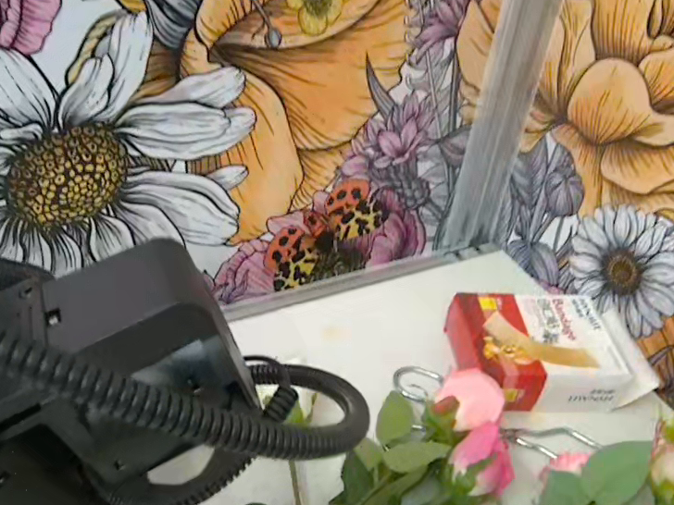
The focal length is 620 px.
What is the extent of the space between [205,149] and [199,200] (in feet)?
0.149

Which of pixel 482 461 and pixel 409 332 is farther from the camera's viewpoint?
pixel 409 332

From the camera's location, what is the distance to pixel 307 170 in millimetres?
622

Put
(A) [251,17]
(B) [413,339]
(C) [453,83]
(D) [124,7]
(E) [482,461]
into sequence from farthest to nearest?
(C) [453,83]
(B) [413,339]
(A) [251,17]
(D) [124,7]
(E) [482,461]

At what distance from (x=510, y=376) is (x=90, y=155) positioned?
38.2cm

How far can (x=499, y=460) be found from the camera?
1.473ft

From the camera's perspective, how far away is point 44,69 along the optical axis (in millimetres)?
466

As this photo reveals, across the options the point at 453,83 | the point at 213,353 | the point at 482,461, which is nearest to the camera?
the point at 213,353

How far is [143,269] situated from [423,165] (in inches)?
20.92

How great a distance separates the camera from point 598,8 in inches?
23.69

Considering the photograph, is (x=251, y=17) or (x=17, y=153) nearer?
(x=17, y=153)

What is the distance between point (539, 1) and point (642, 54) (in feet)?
0.363

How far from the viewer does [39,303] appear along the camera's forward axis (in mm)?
191

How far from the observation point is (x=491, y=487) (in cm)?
44.6

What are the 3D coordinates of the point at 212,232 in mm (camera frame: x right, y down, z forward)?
(-122, -13, 602)

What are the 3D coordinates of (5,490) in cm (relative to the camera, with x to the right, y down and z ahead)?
(-10.7, 7.1, 18.5)

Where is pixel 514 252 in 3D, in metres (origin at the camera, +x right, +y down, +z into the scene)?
(0.203, 0.007, 0.741)

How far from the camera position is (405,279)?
0.666 m

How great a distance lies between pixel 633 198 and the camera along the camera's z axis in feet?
1.954

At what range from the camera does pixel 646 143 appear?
57.7 cm

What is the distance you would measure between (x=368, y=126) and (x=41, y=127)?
0.972 feet

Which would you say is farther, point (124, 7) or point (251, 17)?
point (251, 17)

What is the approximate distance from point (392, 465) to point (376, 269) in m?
0.320
